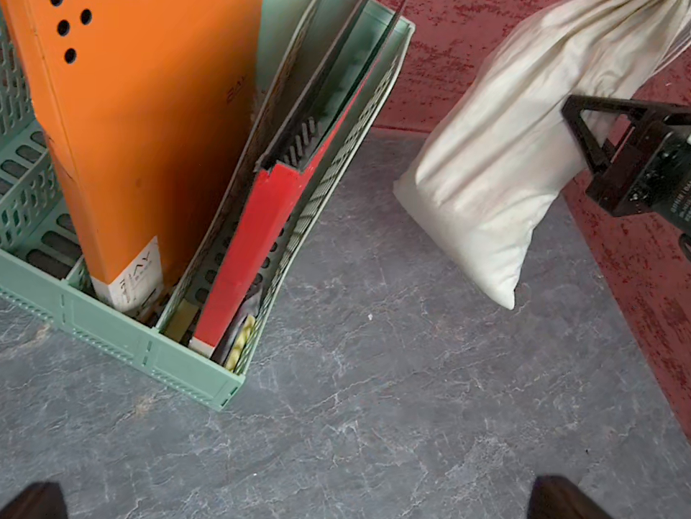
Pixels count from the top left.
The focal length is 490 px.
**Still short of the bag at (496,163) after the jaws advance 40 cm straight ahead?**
nope

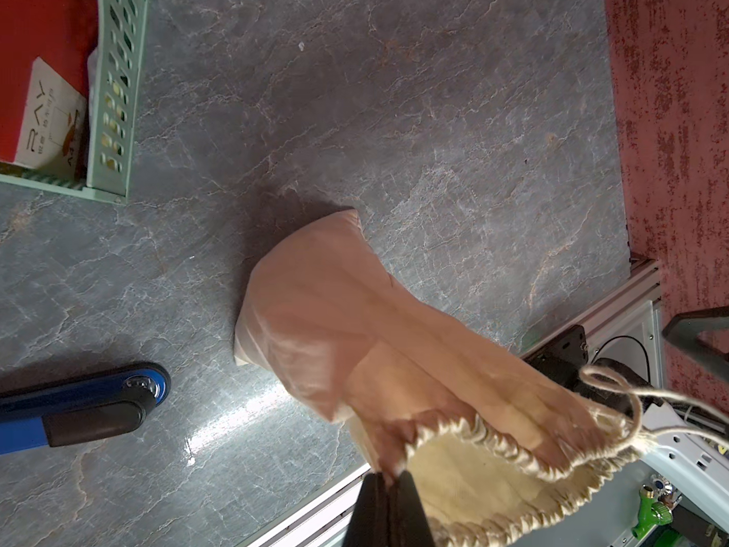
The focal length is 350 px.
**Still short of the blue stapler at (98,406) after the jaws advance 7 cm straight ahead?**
yep

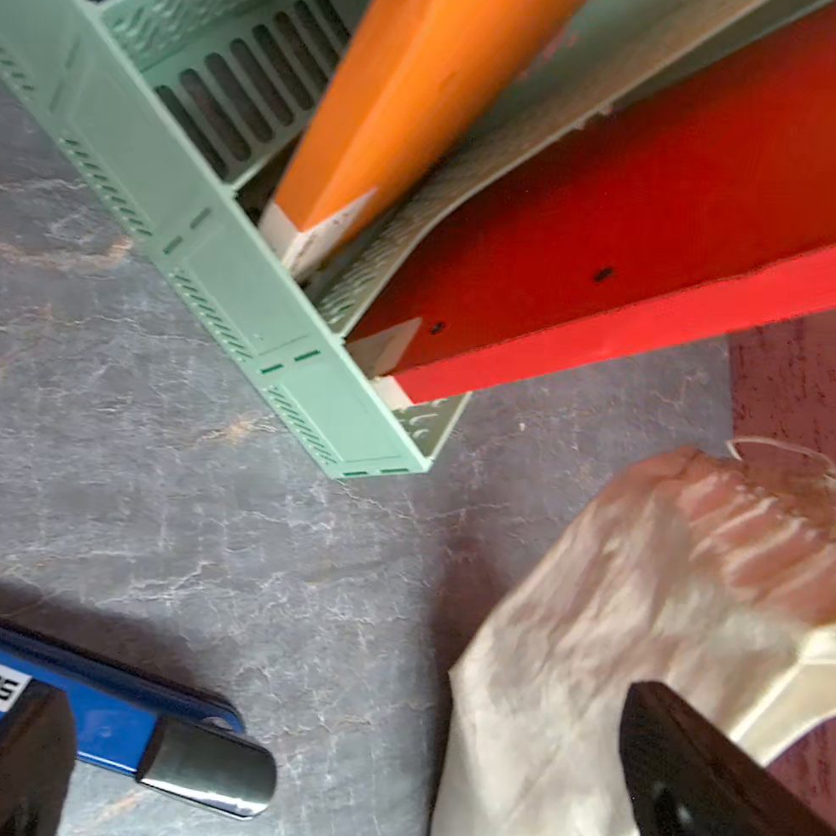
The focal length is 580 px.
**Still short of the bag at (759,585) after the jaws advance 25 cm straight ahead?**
nope

